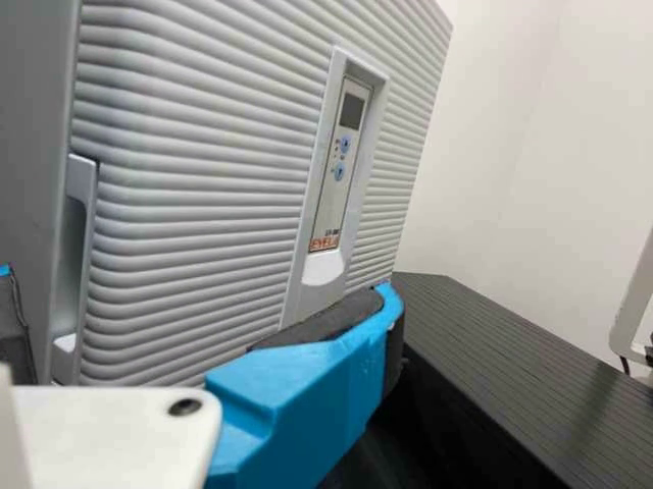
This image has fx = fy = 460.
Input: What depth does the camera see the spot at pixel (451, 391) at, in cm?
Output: Around 36.4 cm.
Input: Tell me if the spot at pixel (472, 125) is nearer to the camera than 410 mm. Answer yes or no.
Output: no
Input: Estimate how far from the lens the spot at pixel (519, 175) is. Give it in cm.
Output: Somewhere near 85.1 cm.
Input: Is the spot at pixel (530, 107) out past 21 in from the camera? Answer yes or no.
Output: yes
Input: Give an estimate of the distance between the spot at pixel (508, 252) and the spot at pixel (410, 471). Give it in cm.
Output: About 54.3 cm.
